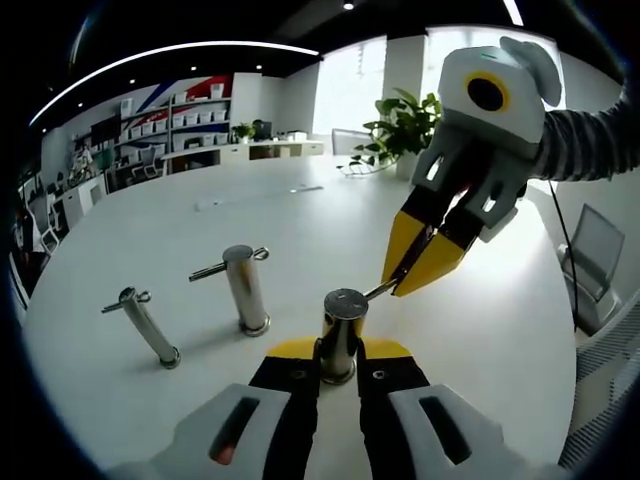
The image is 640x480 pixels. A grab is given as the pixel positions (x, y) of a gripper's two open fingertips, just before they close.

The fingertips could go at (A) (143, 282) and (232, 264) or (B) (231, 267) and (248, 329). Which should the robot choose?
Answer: B

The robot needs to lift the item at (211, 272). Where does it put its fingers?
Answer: [[221, 281], [282, 300]]

